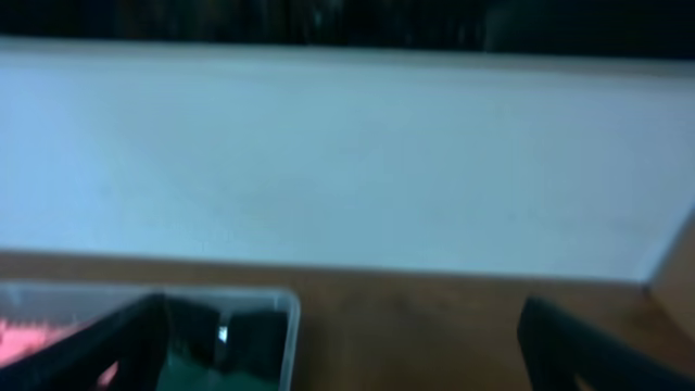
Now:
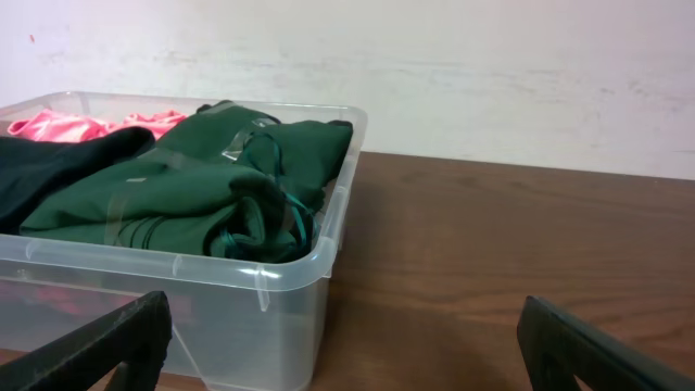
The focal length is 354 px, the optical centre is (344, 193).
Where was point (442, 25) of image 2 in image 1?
[367, 172]
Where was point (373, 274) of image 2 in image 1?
out of view
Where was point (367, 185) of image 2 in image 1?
[311, 321]
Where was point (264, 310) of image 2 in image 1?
out of view
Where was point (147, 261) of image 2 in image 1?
out of view
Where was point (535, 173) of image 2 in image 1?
[457, 284]
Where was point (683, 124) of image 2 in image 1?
[570, 239]
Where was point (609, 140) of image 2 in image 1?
[516, 253]
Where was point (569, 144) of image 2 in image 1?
[484, 257]
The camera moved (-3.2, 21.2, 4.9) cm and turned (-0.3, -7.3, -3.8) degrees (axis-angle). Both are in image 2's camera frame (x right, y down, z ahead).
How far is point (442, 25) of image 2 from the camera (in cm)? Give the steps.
Same point in image 1: (367, 172)
Lens distortion: small
With the camera's turn undone = (367, 172) rotated by (0.3, 7.3, 3.8) degrees = (414, 173)
Disparity in y = 173 - 25 = 148 px
Pixels from centre = 173 - 193 = -20 px
Depth = (focal length × move down - pixels from centre × move ahead) / disparity = (354 × 21.2 - (-20) × 4.9) / 148 = (7504.8 - (-98)) / 148 = 7602.8 / 148 = 51.4 cm
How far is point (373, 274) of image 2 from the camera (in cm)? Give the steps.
Same point in image 1: out of view, so can't triangulate
Depth ≈ 35.8 cm
